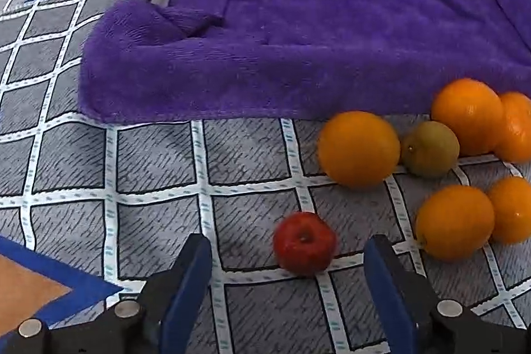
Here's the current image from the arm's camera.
Prompt: Someone directly behind the camera, looking where it looks, wants to face the purple towel at pixel 360,18. Should they turn left or right?
Response: right

Prompt: The purple towel at pixel 360,18 lands on which side, right or left, if the image is flipped top-to-bottom?
Response: right

